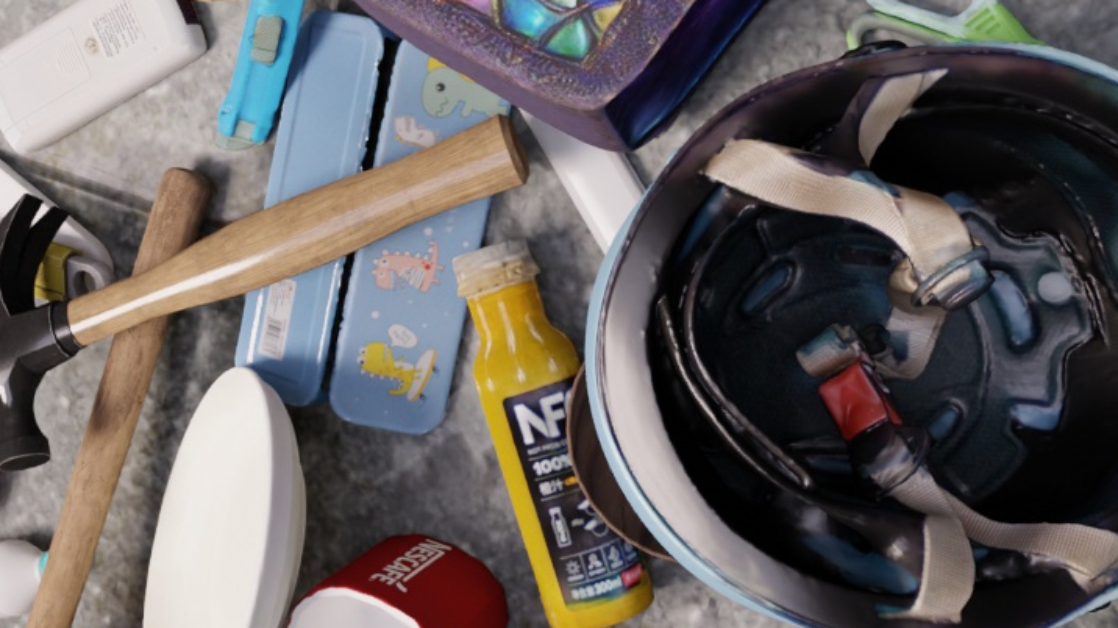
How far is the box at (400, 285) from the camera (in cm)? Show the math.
Edge pixels: (371, 20), (288, 404)
True size ≈ 20.1 cm
Size in pixels = √((371 − 288)² + (404 − 20)²) = 393 px
Focal length ≈ 1430 px
Distance = focal length × true size / size in pixels = 1430 × 20.1 / 393 = 73.1 cm
